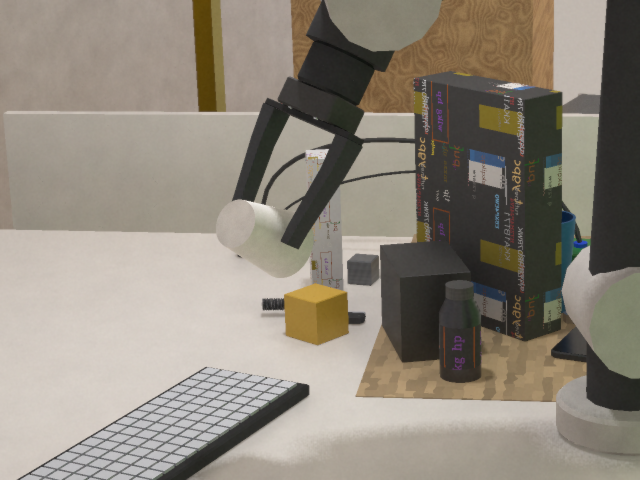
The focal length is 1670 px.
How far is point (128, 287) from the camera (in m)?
2.137
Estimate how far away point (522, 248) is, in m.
1.859
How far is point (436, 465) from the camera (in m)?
1.578
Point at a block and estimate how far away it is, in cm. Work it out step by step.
Position in the image: (363, 269)
Endpoints: (363, 254), (363, 284)
Size in the image = 284 - 254 = 30 px
Physical size ~ 3.8 cm
Distance = focal length * physical size / size in the image = 1670 * 3.8 / 30 = 211.5 cm
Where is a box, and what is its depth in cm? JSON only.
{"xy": [416, 294], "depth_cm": 181.8}
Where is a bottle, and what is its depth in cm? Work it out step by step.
Position in the image: (460, 334)
Endpoints: (459, 280), (460, 382)
Size in the image = sqrt((460 - 459)**2 + (382 - 280)**2) = 102 px
Physical size ~ 10.9 cm
Distance = focal length * physical size / size in the image = 1670 * 10.9 / 102 = 178.5 cm
